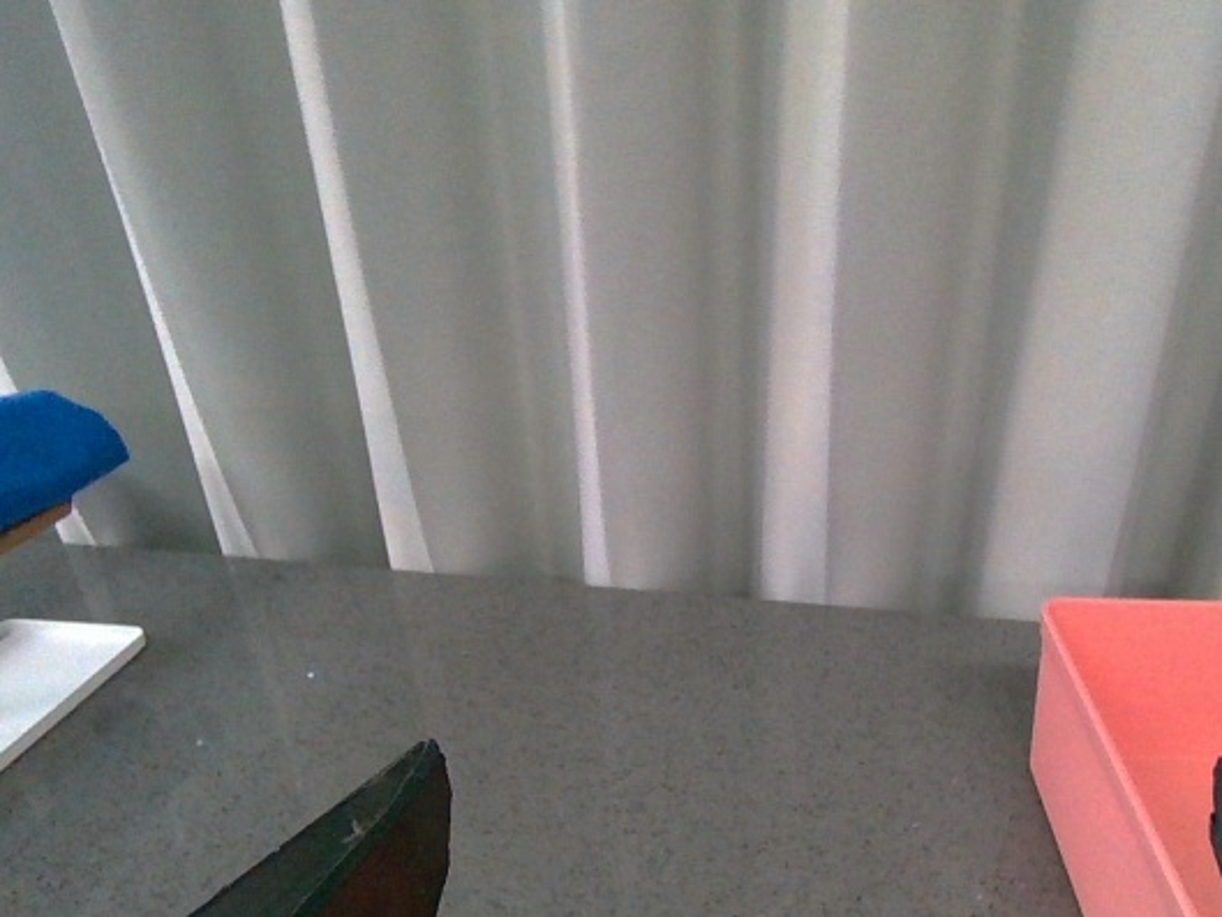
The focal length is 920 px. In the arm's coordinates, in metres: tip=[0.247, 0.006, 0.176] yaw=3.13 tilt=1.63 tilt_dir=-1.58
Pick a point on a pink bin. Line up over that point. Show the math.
Pink bin: pixel (1137, 867)
Where the gripper would land: below the picture
Error right in the picture ≈ 0.145 m
Error up in the picture ≈ 0.189 m
Picture right, in the arm's axes = (cos(yaw), sin(yaw)) = (cos(3.13), sin(3.13)) = (-1.000, 0.012)
Picture up, in the arm's axes = (-sin(yaw), cos(yaw)) = (-0.012, -1.000)
Move = error right × picture right + error up × picture up = 0.145 × (-1.000, 0.012) + 0.189 × (-0.012, -1.000) = (-0.147, -0.187) m
Target = tip + move = (0.247, 0.006) + (-0.147, -0.187) = (0.100, -0.181) m
Distance to move = √((-0.147)² + (-0.187)²) = 0.238 m
Lined up before moving (within 0.02 m)? 0.238 ≥ 0.02, so no
